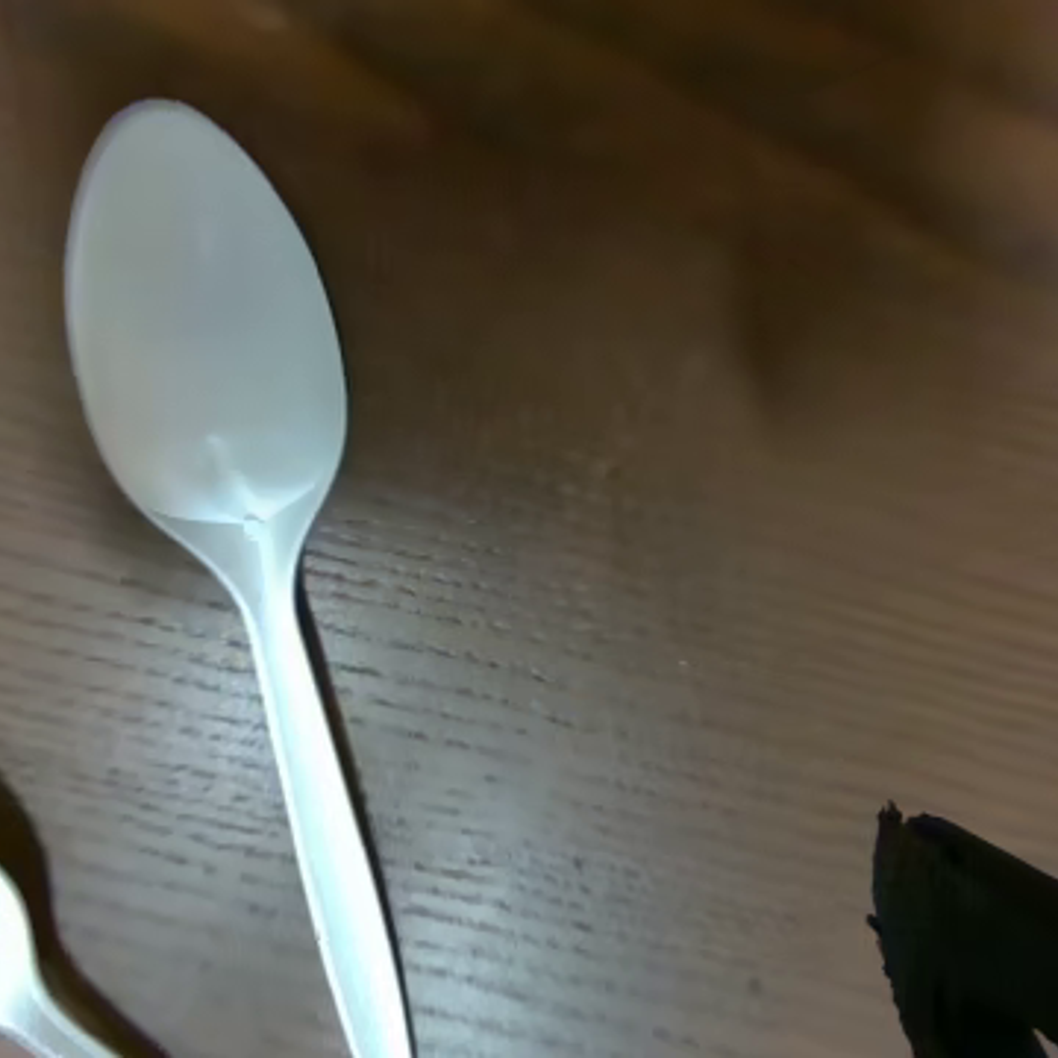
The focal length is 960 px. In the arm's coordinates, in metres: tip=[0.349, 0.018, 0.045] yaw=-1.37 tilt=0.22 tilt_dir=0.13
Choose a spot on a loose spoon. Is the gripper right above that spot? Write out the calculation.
Loose spoon: pixel (221, 412)
Spot straight below the gripper: (407, 665)
Error right in the picture: about -0.027 m
Error up in the picture: about 0.039 m
Picture right, in the arm's axes = (cos(yaw), sin(yaw)) = (cos(-1.37), sin(-1.37)) = (0.199, -0.980)
Picture up, in the arm's axes = (-sin(yaw), cos(yaw)) = (0.980, 0.199)
Move = error right * picture right + error up * picture up = -0.027 * (0.199, -0.980) + 0.039 * (0.980, 0.199) = (0.033, 0.034) m
New position = tip + move = (0.349, 0.018) + (0.033, 0.034) = (0.382, 0.052) m
Distance to move = sqrt(0.033^2 + 0.034^2) = 0.047 m
Lined up (within 0.02 m)? 0.047 >= 0.02, so no
